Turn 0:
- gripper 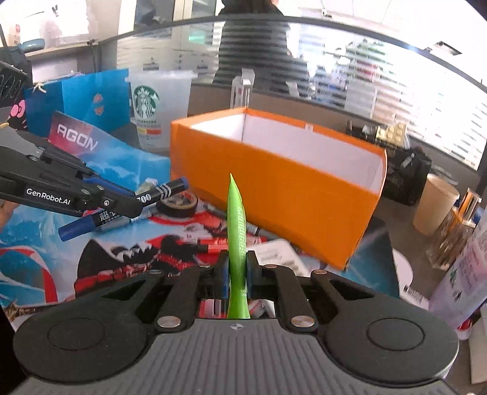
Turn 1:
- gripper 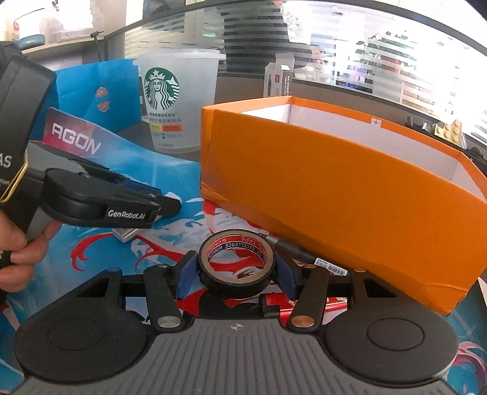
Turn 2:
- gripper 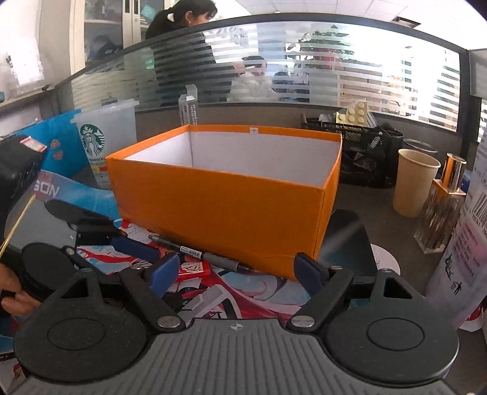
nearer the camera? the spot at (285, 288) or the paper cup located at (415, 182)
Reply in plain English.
Of the two, the spot at (285, 288) and the paper cup located at (415, 182), the one nearest the camera is the spot at (285, 288).
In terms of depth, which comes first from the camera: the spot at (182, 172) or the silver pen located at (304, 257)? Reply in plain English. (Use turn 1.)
When the spot at (182, 172) and the silver pen located at (304, 257) are compared by distance to the camera, the closer is the silver pen located at (304, 257).
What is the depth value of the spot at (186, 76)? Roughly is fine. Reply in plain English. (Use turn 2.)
The spot at (186, 76) sits 521 millimeters from the camera.
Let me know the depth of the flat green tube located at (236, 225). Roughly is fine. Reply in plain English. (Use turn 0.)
The camera depth at the flat green tube located at (236, 225) is 130 millimeters.
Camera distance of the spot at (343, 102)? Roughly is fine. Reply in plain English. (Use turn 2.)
The spot at (343, 102) has a depth from the camera of 420 millimeters.
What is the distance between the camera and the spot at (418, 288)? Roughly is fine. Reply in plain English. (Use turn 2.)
The estimated depth of the spot at (418, 288) from the camera is 169 millimeters.
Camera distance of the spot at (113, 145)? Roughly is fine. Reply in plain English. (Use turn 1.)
From the look of it, the spot at (113, 145) is 375 millimeters from the camera.
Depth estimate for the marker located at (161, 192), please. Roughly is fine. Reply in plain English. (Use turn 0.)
The distance from the camera to the marker located at (161, 192) is 216 millimeters.
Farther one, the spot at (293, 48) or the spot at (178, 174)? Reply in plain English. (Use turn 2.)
Ranking the spot at (293, 48) and the spot at (178, 174) by depth, the farther comes out as the spot at (293, 48).
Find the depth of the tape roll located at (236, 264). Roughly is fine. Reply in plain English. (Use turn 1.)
The distance between the lens and the tape roll located at (236, 264) is 168 millimeters.
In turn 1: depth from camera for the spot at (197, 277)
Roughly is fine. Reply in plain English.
The spot at (197, 277) sits 162 millimeters from the camera.
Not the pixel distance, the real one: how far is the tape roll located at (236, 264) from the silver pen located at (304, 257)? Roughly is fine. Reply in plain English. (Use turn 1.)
Measured in 3D, the distance from the tape roll located at (236, 264) to the silver pen located at (304, 257) is 56 millimeters.
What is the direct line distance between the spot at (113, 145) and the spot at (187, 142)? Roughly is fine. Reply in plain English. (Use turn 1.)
Taking depth into account, the spot at (113, 145) and the spot at (187, 142) are 148 millimeters apart.
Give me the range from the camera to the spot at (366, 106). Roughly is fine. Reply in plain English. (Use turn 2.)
The distance from the camera to the spot at (366, 106) is 390 millimeters.
